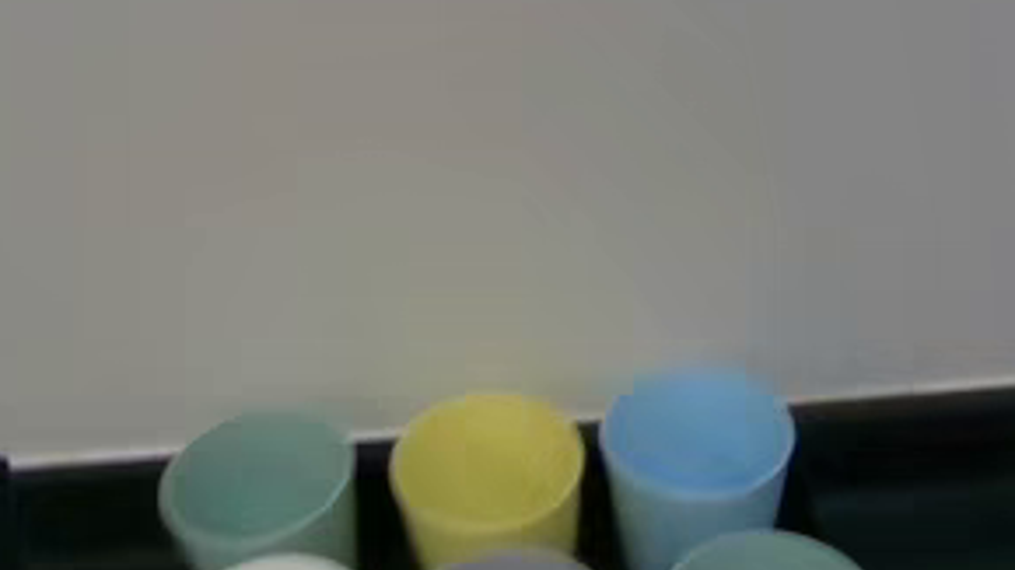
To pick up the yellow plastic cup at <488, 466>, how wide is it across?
3.0 inches
